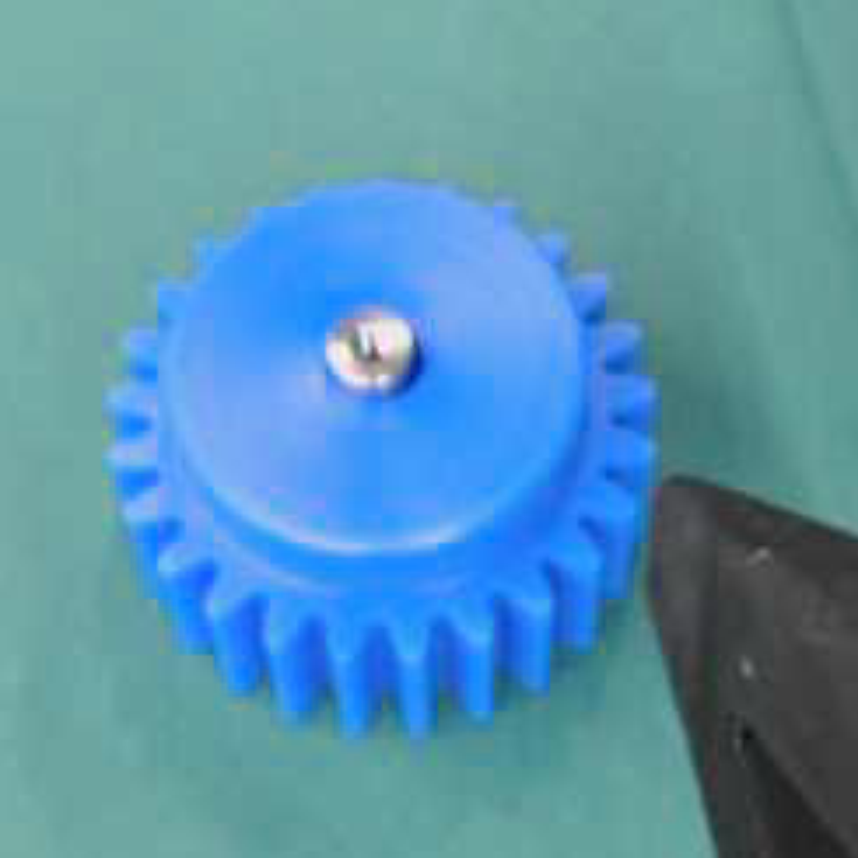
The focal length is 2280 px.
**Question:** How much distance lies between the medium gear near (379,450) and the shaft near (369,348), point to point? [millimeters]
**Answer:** 15 mm

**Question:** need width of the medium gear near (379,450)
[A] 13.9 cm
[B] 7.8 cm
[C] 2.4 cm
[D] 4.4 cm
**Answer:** B

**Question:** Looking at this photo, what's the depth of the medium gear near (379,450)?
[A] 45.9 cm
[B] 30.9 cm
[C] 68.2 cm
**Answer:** B

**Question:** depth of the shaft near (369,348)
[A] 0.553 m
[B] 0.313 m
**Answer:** B

